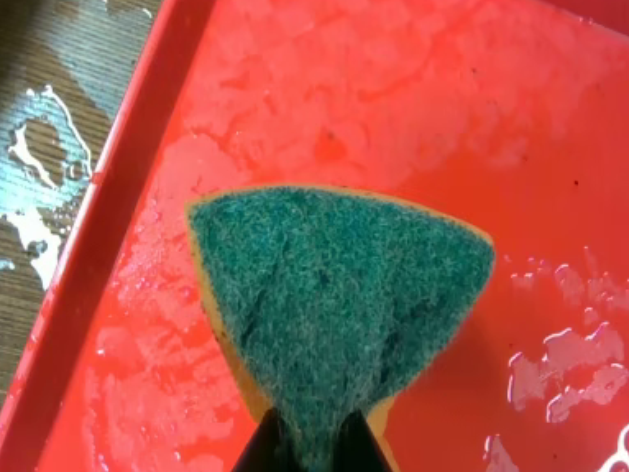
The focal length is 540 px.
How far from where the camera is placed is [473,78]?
0.703ft

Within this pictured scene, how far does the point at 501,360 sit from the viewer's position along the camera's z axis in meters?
0.202

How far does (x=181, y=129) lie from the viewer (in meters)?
0.196

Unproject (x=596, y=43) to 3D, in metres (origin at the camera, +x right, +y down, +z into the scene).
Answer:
(0.119, -0.081, 0.223)

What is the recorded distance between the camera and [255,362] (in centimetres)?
8.8

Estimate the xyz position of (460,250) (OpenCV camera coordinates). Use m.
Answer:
(0.029, 0.003, 0.105)

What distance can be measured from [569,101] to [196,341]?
0.577ft

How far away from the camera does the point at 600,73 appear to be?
222mm

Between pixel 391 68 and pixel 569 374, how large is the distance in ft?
0.452

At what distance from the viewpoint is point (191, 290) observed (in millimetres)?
190

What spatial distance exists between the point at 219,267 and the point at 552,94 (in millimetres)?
179

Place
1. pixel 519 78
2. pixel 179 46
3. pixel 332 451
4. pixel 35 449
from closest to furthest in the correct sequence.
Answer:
1. pixel 332 451
2. pixel 35 449
3. pixel 179 46
4. pixel 519 78

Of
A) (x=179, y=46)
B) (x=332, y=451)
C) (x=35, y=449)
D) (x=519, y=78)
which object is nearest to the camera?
(x=332, y=451)

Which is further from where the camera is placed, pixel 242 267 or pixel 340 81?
pixel 340 81

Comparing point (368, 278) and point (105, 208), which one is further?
point (105, 208)

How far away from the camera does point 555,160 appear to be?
215 mm

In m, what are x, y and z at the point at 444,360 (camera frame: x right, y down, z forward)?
(0.049, 0.047, 0.199)

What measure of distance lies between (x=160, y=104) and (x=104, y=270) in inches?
2.43

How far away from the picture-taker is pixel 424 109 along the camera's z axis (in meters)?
0.210

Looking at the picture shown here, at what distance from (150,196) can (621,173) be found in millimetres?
187

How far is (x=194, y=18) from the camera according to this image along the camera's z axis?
0.197 meters

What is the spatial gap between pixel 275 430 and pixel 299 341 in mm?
15

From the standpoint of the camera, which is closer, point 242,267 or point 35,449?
point 242,267
